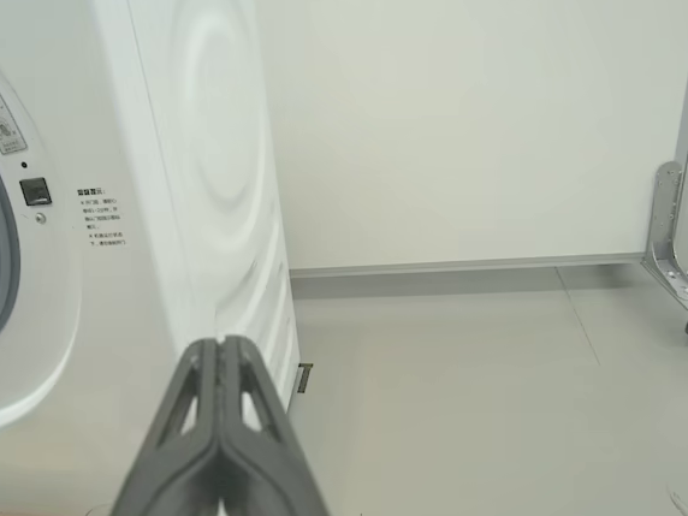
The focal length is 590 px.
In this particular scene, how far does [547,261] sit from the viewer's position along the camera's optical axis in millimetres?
1144

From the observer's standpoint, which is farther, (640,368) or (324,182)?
(324,182)

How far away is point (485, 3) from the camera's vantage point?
95.6cm

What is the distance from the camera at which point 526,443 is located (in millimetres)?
831

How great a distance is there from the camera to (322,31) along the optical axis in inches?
38.49

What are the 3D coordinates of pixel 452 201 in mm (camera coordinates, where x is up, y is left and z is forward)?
(97, -182, 1100)

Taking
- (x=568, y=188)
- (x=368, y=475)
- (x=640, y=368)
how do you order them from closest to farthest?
(x=368, y=475)
(x=640, y=368)
(x=568, y=188)

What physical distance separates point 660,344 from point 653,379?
9.6cm

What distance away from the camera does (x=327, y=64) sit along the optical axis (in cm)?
100.0

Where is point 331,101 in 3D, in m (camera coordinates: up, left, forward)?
(0.261, 0.024, 1.027)

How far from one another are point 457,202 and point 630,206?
0.890ft

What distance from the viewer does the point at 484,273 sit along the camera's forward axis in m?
1.257

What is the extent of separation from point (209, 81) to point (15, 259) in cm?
24.0

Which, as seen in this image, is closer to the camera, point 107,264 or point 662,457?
point 107,264

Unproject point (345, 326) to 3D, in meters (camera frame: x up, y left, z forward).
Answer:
(-0.126, 0.000, 1.118)

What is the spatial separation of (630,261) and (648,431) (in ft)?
1.234

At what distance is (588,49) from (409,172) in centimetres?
31.2

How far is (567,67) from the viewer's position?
0.997m

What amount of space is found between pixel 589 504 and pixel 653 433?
0.160 meters

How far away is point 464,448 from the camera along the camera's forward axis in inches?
32.68

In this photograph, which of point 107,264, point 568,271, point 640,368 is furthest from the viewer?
point 568,271

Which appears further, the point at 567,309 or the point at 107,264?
the point at 567,309

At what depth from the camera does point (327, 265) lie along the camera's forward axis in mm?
1167
